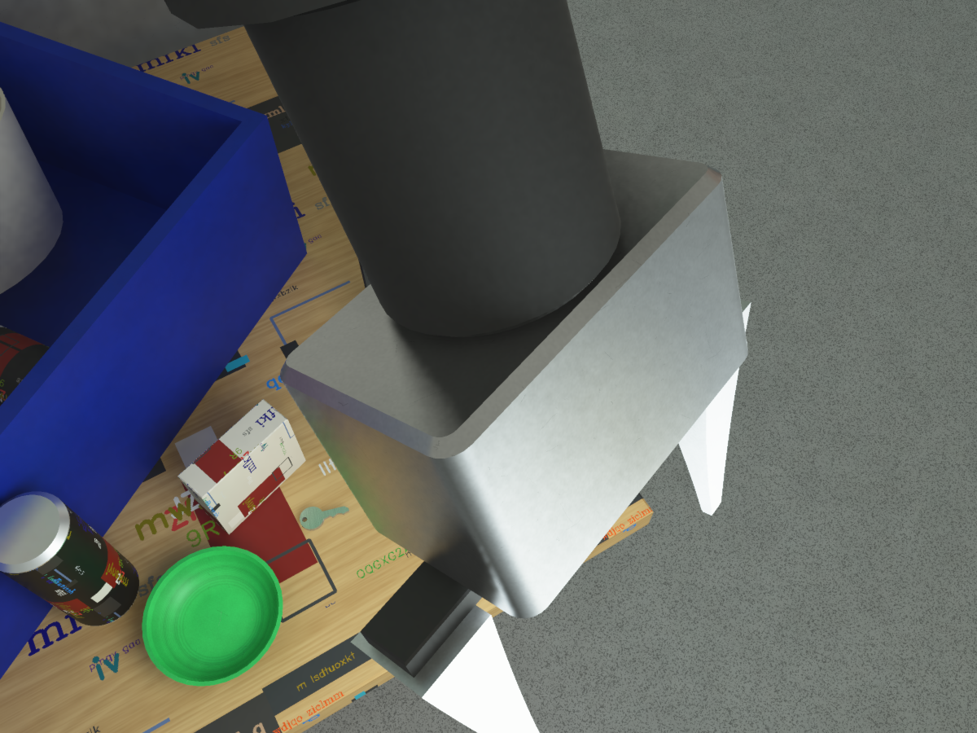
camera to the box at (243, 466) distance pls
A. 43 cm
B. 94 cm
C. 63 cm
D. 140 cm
C
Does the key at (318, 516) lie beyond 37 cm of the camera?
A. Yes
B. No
A
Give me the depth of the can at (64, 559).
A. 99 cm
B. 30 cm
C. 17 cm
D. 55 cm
D
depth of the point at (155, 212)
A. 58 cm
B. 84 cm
B
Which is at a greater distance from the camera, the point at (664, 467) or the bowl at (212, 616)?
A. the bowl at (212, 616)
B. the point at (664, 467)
B
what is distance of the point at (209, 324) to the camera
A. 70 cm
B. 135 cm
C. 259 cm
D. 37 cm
A
